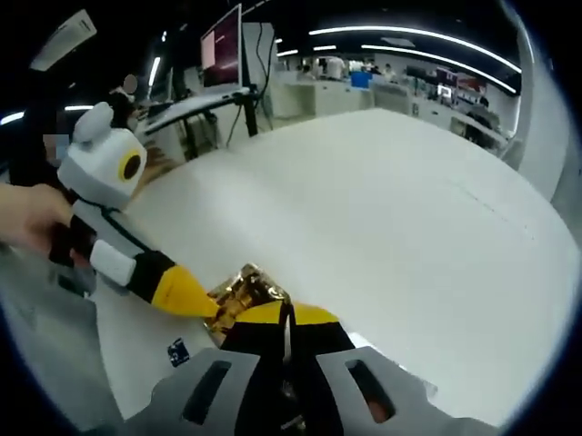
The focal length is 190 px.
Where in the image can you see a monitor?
[223, 44]

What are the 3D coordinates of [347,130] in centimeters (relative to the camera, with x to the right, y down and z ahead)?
(16.6, -24.6, 47.6)

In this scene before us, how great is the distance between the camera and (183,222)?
24.1 centimetres

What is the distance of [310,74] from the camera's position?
3452mm

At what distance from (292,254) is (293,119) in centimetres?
335.4

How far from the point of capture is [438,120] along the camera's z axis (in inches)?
52.48

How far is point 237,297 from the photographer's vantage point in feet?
0.435

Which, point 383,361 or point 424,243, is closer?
point 383,361

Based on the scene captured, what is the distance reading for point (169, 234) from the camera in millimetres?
224

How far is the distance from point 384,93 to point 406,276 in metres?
1.873

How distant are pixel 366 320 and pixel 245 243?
142 millimetres

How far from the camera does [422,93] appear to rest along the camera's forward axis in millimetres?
2841

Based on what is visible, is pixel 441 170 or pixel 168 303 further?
pixel 441 170

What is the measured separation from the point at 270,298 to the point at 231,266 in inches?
2.67

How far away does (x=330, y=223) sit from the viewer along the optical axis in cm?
21.7

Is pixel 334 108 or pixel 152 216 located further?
pixel 334 108

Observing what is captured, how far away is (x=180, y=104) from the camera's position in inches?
18.39

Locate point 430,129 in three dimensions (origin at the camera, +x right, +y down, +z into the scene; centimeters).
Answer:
(56.2, -35.4, 54.3)
